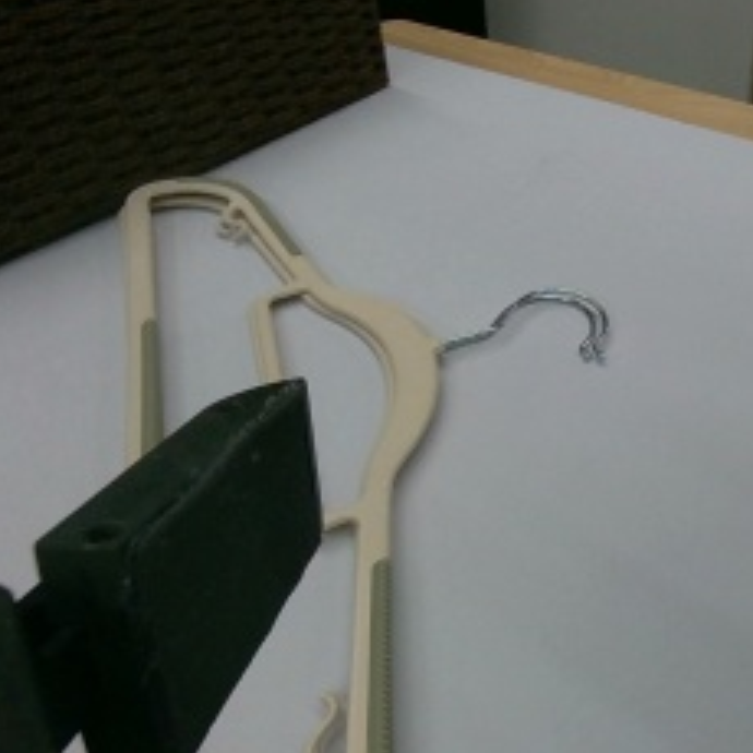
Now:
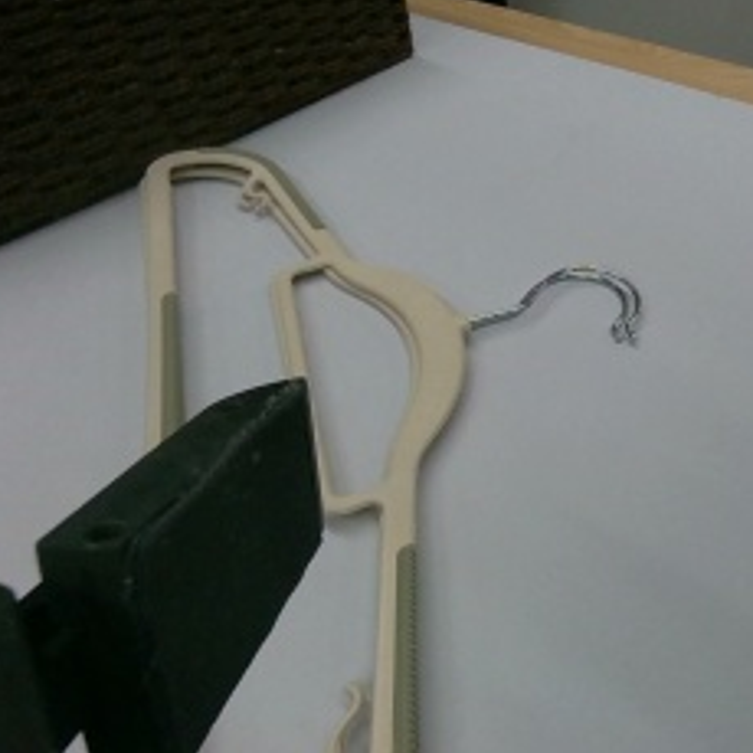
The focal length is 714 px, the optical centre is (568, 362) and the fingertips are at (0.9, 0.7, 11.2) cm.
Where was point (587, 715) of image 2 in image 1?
[561, 719]
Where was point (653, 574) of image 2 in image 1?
[626, 583]
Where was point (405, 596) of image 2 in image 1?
[380, 609]
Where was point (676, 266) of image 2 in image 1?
[643, 288]
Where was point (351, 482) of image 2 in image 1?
[328, 500]
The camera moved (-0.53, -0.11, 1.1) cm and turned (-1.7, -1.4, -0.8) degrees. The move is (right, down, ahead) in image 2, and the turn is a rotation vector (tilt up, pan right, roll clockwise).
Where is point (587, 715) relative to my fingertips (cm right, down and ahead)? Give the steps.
Match in image 1: (561, 719)
Lens distortion: small
Corrected for the turn = (561, 719) rotated by (1.7, 1.4, 0.8) degrees = (574, 693)
Parallax in y = 693 - 715 = -22 px
Pixels from centre = 693 - 362 = 331 px
Depth = (focal length * move down - pixels from centre * move ahead) / parallax = (714 * (-0.11) - 331 * 1.1) / (-22) = (-78.54 - 364.1) / (-22) = -442.64 / (-22) = 20.1 cm
Right of the camera = (x - centre x) * depth / focal length = (587 - 568) * 20.1 / 714 = 0.5 cm
Down from the camera = (y - centre y) * depth / focal length = (715 - 362) * 20.1 / 714 = 9.9 cm
From the fingertips = (right, down, depth) - fingertips = (0.5, 9.9, 20.1) - (0.9, 0.7, 11.2) = (-0.4, 9.2, 8.9) cm
Between the fingers? no
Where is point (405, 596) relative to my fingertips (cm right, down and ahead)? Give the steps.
Match in image 1: (380, 609)
Lens distortion: small
Corrected for the turn = (380, 609) rotated by (1.7, 1.4, 0.8) degrees = (397, 582)
Parallax in y = 582 - 596 = -14 px
Pixels from centre = 582 - 362 = 220 px
Depth = (focal length * move down - pixels from centre * move ahead) / parallax = (714 * (-0.11) - 220 * 1.1) / (-14) = (-78.54 - 242) / (-14) = -320.54 / (-14) = 22.9 cm
Right of the camera = (x - centre x) * depth / focal length = (405 - 568) * 22.9 / 714 = -5.2 cm
Down from the camera = (y - centre y) * depth / focal length = (596 - 362) * 22.9 / 714 = 7.5 cm
From the fingertips = (right, down, depth) - fingertips = (-5.2, 7.5, 22.9) - (0.9, 0.7, 11.2) = (-6.1, 6.8, 11.7) cm
Between the fingers? no
